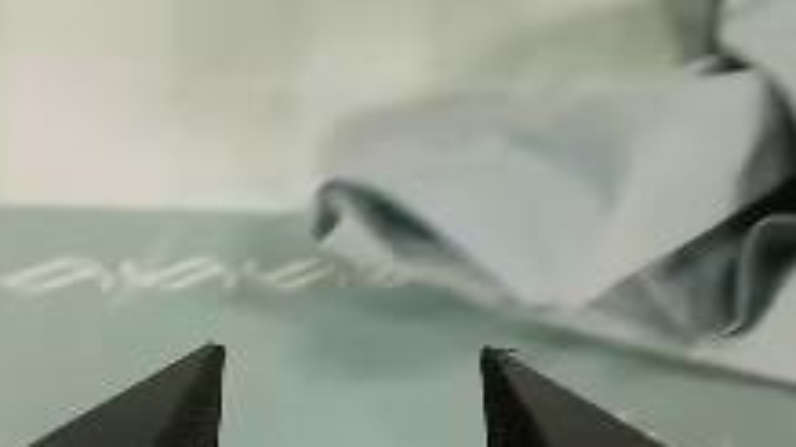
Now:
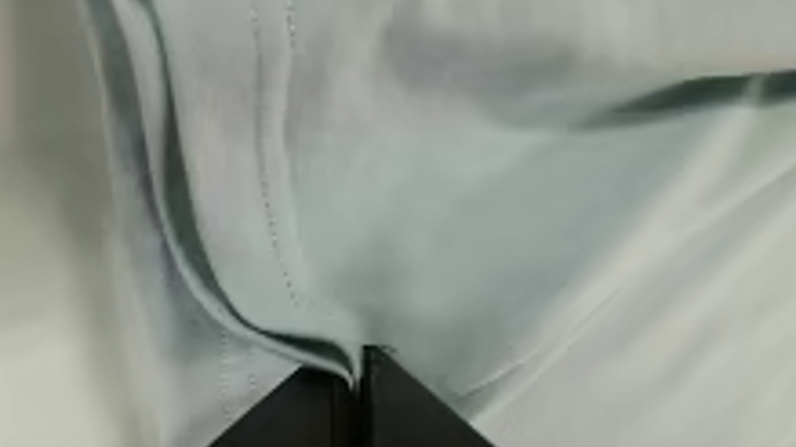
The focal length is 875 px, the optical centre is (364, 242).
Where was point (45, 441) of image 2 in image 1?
[464, 162]
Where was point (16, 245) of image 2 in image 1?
[483, 31]
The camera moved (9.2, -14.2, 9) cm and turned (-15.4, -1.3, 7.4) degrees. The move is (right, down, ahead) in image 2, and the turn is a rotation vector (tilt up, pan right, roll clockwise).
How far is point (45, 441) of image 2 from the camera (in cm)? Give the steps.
Same point in image 1: (464, 162)
Lens distortion: small
With the camera's turn undone = (464, 162) rotated by (15.4, 1.3, -7.4) degrees = (464, -102)
Disparity in y = -102 − 441 = -543 px
Pixels from centre = -102 − 242 = -344 px
Depth = (focal length × move down − pixels from centre × move ahead) / disparity = (875 × (-14.2) − (-344) × 9) / (-543) = (-12425 − (-3096)) / (-543) = -9329 / (-543) = 17.2 cm
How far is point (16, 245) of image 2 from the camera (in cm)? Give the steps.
Same point in image 1: (483, 31)
Lens distortion: small
With the camera's turn undone = (483, 31) rotated by (15.4, 1.3, -7.4) degrees = (470, -260)
Disparity in y = -260 − 245 = -505 px
Pixels from centre = -260 − 242 = -502 px
Depth = (focal length × move down − pixels from centre × move ahead) / disparity = (875 × (-14.2) − (-502) × 9) / (-505) = (-12425 − (-4518)) / (-505) = -7907 / (-505) = 15.7 cm
